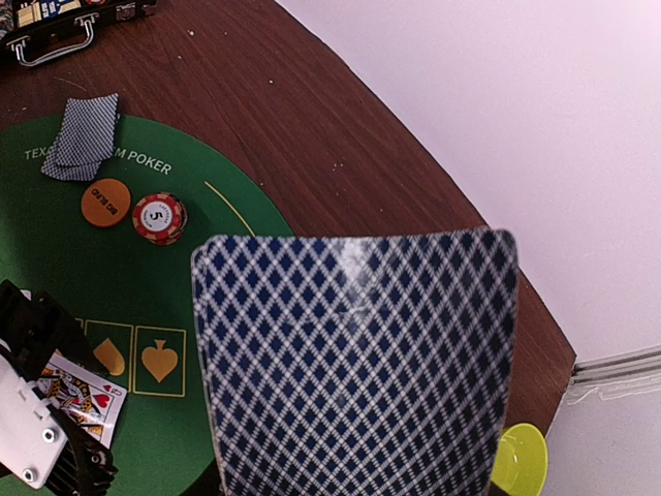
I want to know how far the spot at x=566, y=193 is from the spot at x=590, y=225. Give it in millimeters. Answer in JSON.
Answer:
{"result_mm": 55}
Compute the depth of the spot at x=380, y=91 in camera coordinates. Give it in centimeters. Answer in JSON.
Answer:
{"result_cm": 47.6}
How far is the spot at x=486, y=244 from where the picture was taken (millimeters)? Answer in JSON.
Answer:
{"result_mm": 57}
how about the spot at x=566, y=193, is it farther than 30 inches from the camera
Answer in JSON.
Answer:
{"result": false}
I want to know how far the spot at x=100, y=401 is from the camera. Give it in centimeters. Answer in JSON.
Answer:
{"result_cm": 21.2}
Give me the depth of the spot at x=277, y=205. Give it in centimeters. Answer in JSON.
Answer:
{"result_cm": 34.7}
